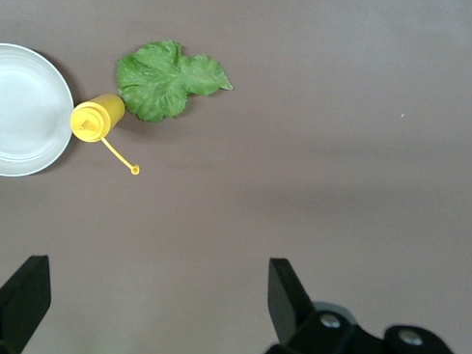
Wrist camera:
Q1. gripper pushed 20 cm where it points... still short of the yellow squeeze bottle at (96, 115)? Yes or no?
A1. Yes.

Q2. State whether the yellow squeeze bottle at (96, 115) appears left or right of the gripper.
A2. Left.

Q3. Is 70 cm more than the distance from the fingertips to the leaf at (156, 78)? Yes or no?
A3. Yes.

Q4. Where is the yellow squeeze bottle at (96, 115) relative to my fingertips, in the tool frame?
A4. Left 9.1 cm, up 4.7 cm and forward 27.2 cm.

